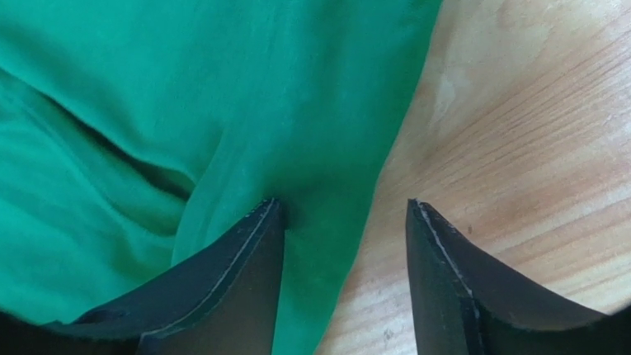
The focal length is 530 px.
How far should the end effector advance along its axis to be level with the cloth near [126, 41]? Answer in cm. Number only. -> 7
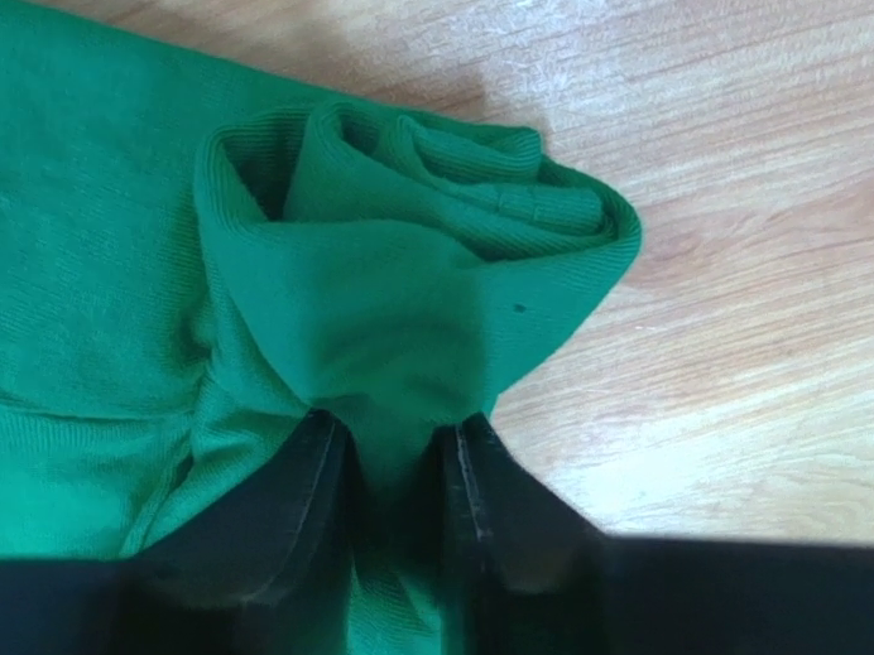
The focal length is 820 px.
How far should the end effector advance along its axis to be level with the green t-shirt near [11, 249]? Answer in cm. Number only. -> 2
